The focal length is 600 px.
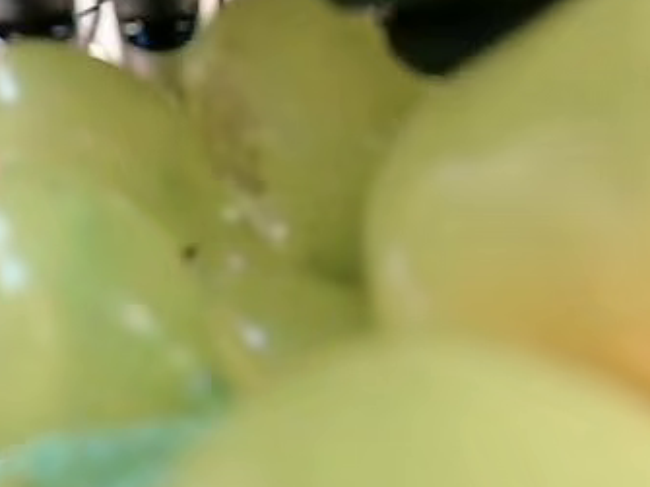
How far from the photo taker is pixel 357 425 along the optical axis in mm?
115

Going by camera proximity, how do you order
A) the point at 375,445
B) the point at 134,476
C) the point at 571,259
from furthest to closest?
the point at 134,476 > the point at 375,445 > the point at 571,259

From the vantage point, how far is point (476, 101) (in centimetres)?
7.0

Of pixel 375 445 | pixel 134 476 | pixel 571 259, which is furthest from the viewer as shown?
pixel 134 476

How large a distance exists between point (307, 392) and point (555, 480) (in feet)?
0.15

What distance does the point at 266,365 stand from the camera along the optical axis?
0.09 m

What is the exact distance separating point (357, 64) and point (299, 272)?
0.103 feet

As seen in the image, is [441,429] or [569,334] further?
[441,429]

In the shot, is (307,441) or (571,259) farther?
(307,441)

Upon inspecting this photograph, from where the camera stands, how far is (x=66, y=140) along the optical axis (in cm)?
8.9

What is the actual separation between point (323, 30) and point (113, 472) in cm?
9.8

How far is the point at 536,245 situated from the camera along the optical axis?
0.216 feet

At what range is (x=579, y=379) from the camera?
3.02 inches

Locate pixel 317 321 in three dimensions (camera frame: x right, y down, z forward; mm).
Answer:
(-1, 11, 88)

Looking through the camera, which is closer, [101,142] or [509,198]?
[509,198]

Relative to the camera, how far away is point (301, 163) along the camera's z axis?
89mm

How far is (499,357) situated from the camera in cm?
7.2

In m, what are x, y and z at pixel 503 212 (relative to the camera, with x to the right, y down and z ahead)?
(0.018, -0.003, 0.067)

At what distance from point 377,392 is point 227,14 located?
2.69 inches

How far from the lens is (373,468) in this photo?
0.08m

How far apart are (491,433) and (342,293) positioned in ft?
0.13

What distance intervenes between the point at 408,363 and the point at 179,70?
0.06 meters

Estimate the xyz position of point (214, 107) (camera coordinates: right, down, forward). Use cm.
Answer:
(-1.7, -2.1, 9.6)
